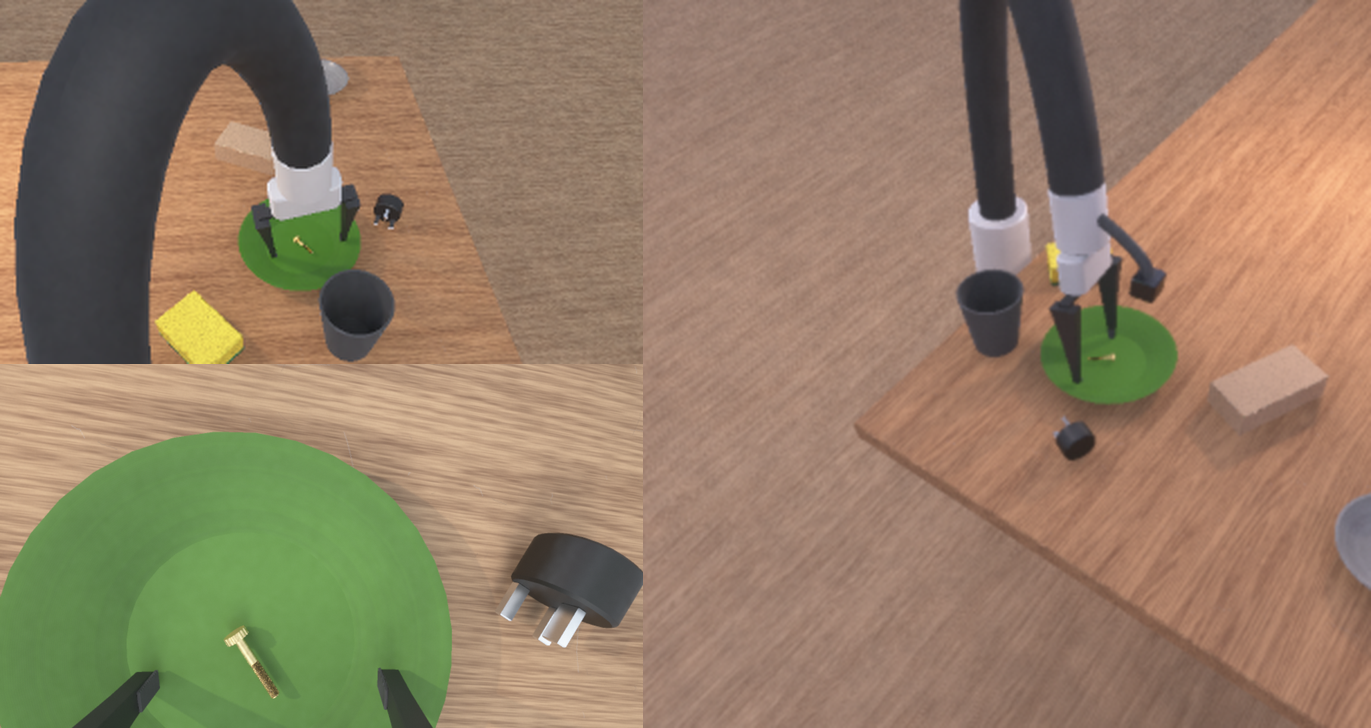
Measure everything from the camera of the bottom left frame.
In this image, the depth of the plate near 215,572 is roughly 13 cm.
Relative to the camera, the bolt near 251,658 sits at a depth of 13 cm.
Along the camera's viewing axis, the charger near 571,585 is 12 cm out.
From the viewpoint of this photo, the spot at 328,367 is 14 cm away.
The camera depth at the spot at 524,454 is 15 cm.
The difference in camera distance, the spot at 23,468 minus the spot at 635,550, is -4 cm.
